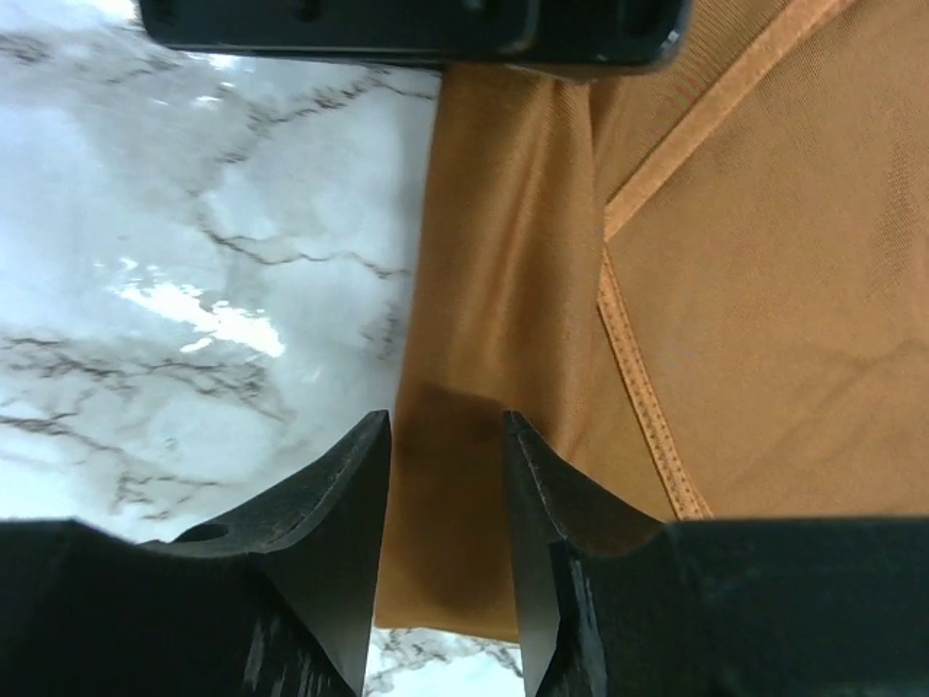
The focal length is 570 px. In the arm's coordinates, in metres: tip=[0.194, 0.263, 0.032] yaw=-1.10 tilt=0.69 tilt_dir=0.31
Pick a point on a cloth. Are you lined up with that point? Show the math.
Cloth: at (675, 260)
Spot straight below the gripper: (443, 418)
Error right in the image: about 0.072 m
Error up in the image: about 0.041 m
Image right, in the arm's axes = (cos(yaw), sin(yaw)) = (cos(-1.10), sin(-1.10)) = (0.454, -0.891)
Image up, in the arm's axes = (-sin(yaw), cos(yaw)) = (0.891, 0.454)
Move = error right * image right + error up * image up = 0.072 * (0.454, -0.891) + 0.041 * (0.891, 0.454) = (0.069, -0.046) m
Target = tip + move = (0.194, 0.263) + (0.069, -0.046) = (0.263, 0.217) m
Distance to move = sqrt(0.069^2 + (-0.046)^2) = 0.083 m
Lined up (within 0.02 m)? 0.083 >= 0.02, so no
